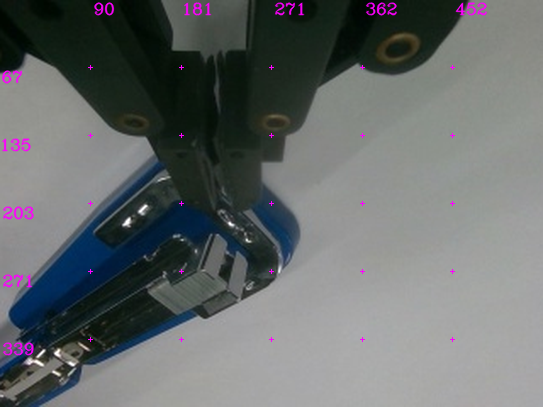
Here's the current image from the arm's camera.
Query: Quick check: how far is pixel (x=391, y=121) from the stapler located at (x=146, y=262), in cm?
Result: 8.6 cm
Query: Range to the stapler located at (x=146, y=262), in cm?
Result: 11.5 cm
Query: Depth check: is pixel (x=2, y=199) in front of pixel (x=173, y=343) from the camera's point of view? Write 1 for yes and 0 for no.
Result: 1
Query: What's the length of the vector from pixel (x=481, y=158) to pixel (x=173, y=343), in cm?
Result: 15.6 cm
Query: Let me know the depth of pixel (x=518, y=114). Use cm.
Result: 10.6 cm
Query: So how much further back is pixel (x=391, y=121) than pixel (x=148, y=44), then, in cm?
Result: 4.7 cm
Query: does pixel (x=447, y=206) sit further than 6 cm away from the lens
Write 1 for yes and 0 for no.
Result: 1
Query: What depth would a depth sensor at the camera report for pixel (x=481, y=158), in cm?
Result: 11.4 cm
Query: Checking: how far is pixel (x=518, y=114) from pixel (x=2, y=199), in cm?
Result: 17.9 cm
